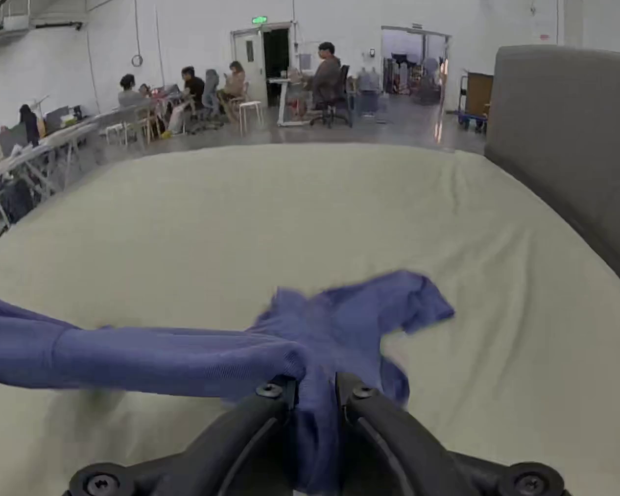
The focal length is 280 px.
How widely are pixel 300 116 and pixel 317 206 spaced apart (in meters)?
3.915

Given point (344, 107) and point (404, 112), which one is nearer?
point (344, 107)

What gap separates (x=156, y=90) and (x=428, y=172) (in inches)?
217.77

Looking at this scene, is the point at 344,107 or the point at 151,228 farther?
the point at 344,107

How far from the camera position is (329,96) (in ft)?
12.013

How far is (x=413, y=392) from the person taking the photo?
0.862 ft

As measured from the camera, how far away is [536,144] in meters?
0.673

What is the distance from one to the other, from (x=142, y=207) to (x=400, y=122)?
16.035 feet

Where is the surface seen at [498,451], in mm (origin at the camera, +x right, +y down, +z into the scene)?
(193, 206, 189)

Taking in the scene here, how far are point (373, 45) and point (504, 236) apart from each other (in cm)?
669.3

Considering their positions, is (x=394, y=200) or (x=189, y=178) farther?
(x=189, y=178)

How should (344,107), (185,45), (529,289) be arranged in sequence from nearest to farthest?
(529,289), (344,107), (185,45)

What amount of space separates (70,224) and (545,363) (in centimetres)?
113.1

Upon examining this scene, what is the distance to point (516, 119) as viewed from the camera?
2.512 ft

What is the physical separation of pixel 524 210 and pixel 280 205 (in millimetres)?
658

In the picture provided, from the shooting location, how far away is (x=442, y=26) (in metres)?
4.703

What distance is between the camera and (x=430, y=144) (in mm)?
3304

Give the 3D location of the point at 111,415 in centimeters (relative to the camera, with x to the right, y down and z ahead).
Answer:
(-23.2, 19.3, 23.1)

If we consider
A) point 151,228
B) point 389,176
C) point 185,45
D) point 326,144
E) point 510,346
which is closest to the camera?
point 510,346

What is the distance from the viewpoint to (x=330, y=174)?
816 mm

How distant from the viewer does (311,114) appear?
4.015 m

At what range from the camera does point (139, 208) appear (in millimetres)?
687

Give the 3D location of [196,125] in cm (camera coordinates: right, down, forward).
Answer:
(-194.4, -209.6, 422.5)
